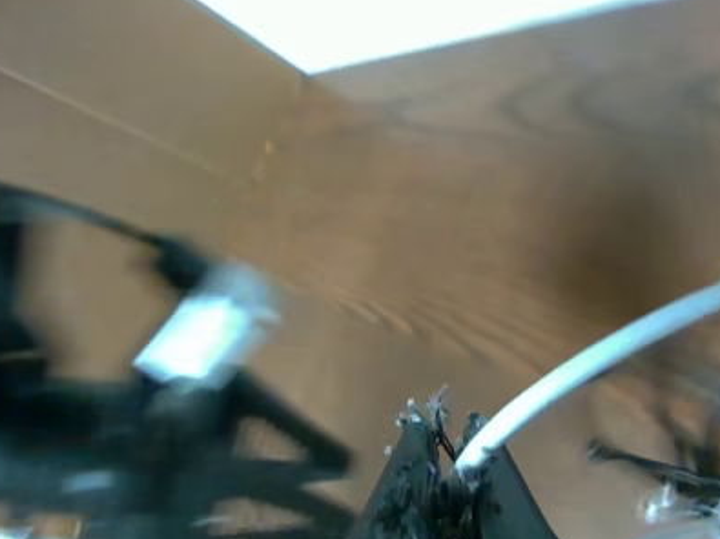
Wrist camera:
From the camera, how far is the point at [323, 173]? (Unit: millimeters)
About 837 mm.
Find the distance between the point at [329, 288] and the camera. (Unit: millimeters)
About 724 mm.
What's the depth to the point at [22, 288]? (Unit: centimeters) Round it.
About 25 cm.
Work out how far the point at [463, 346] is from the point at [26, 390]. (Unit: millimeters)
About 346 mm.
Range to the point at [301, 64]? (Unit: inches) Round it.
About 39 in.
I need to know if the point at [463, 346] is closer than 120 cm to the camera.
Yes.
